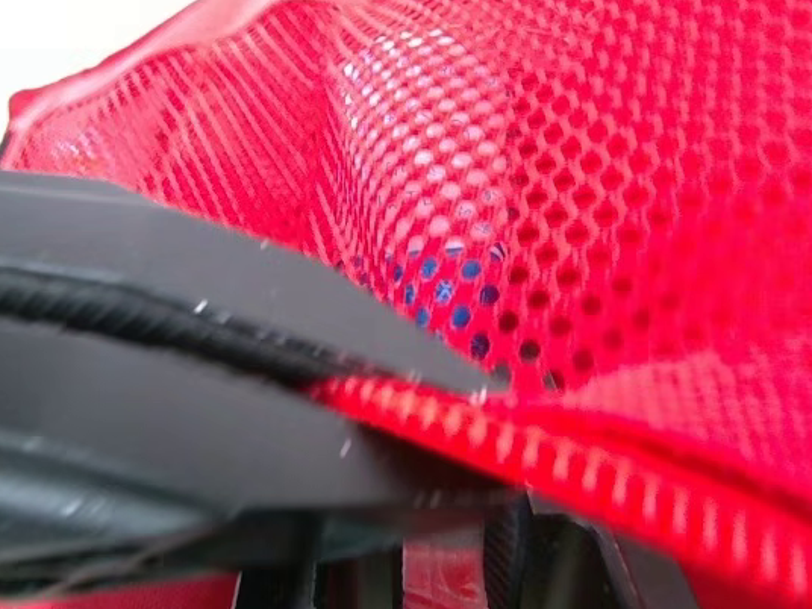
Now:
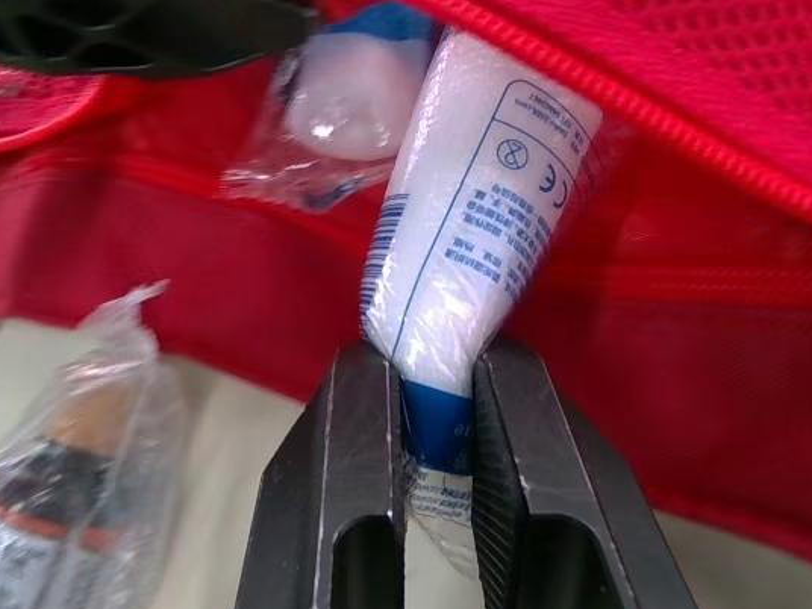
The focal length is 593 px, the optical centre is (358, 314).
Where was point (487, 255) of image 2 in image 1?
out of view
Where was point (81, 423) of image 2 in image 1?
out of view
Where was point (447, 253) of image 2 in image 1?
out of view
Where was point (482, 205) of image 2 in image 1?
out of view
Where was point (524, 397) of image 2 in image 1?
on the gripper
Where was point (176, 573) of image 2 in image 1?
out of view
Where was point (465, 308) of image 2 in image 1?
out of view
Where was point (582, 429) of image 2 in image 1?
on the gripper
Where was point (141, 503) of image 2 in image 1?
out of view
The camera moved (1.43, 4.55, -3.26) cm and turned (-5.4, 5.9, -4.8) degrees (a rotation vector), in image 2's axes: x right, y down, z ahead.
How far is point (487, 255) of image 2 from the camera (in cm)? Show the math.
In image 1: out of view, so can't triangulate
Estimated depth ≈ 7.9 cm
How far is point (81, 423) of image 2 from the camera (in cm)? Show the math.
In image 1: out of view, so can't triangulate
Estimated depth ≈ 13.5 cm
